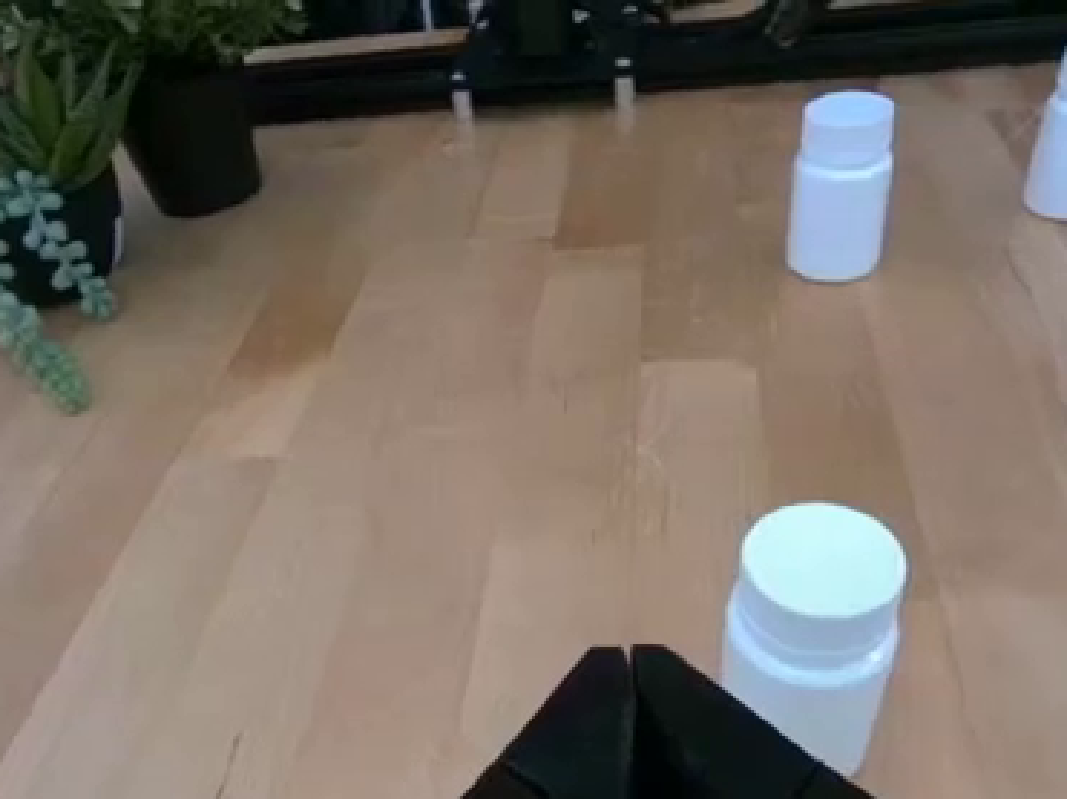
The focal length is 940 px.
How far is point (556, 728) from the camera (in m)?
0.081
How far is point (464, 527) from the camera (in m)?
0.333
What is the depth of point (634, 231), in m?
0.475
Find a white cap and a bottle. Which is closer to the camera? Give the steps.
White cap: at (852, 113), depth ≈ 37.9 cm
Bottle: at (812, 604), depth ≈ 20.3 cm
Compare the depths: 20.3 < 37.9
Answer: bottle
